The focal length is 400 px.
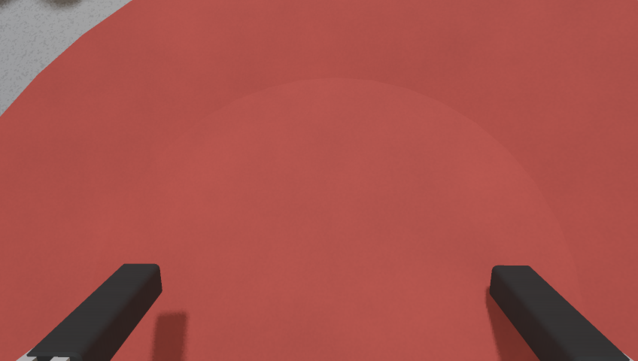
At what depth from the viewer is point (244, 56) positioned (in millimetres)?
150

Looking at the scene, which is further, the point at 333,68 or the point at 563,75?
the point at 333,68

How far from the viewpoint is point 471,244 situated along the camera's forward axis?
0.116 meters

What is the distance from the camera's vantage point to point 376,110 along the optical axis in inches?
5.39

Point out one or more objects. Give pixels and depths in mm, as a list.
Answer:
- plate (327, 176): 131 mm

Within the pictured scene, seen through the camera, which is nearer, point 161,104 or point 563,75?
point 563,75

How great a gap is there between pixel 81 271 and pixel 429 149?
0.122 meters

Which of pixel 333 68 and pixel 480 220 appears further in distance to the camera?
pixel 333 68

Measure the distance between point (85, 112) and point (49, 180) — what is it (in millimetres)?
27

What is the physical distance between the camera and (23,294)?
0.128 meters

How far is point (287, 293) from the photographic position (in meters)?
0.120

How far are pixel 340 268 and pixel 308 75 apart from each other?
71 mm

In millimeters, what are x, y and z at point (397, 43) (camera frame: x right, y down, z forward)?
(28, -49, 140)

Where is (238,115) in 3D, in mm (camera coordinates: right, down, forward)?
(-30, -24, 146)

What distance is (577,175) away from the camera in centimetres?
11.4

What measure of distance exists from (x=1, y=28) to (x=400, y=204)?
210mm

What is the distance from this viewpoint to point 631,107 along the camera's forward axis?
0.112 metres

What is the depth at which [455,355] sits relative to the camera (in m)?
0.106
